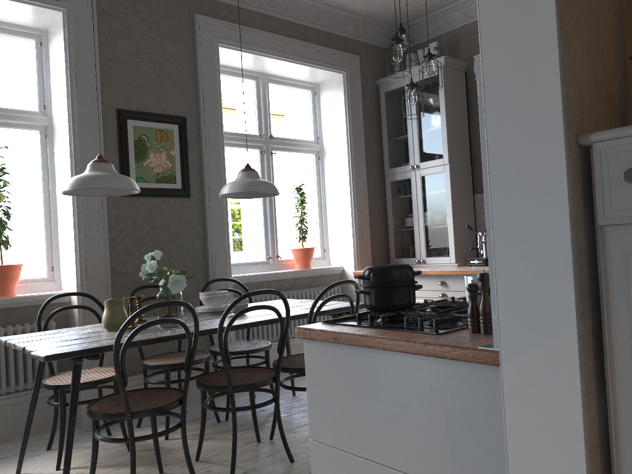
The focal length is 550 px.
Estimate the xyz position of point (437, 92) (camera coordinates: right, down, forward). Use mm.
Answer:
(897, -1324, 5022)

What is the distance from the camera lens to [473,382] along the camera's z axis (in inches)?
50.0

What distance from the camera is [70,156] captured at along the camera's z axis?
361 centimetres

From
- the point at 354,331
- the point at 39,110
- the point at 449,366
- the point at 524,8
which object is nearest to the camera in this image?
the point at 524,8

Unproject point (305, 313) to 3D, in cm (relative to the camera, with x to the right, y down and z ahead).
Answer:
(-20, 44, 317)

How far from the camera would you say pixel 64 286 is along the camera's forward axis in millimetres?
3804

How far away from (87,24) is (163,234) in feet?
4.96

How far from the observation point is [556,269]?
1057mm

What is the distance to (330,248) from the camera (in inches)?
217

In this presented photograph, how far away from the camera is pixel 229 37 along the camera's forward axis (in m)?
4.45

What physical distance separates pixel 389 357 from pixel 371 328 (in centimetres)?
18

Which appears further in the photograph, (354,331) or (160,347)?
(160,347)

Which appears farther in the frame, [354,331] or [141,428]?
[141,428]

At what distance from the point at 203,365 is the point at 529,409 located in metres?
3.39

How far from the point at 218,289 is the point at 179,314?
1388mm

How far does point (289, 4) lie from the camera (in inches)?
190

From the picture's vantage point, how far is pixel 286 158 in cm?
972

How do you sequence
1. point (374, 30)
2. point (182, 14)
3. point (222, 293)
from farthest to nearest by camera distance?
point (374, 30), point (182, 14), point (222, 293)

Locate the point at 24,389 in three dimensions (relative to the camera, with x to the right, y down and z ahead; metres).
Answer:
(-2.05, 0.99, 3.56)

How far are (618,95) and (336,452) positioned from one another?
1.23 m

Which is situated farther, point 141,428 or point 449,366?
point 141,428

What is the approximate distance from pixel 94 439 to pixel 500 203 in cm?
225

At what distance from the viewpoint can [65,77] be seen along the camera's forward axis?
3631 millimetres
